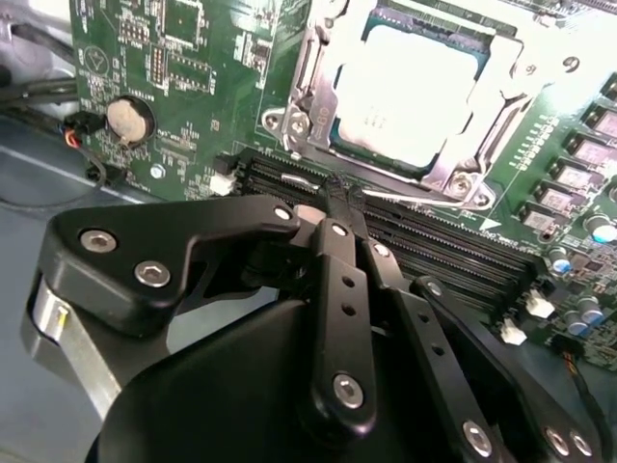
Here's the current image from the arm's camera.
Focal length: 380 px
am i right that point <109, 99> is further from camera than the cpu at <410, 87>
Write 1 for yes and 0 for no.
1
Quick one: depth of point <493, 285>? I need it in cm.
17.6 cm
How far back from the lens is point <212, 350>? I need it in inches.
2.6 in
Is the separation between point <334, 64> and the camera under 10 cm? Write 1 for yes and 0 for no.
0
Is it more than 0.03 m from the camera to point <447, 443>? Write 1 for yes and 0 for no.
1
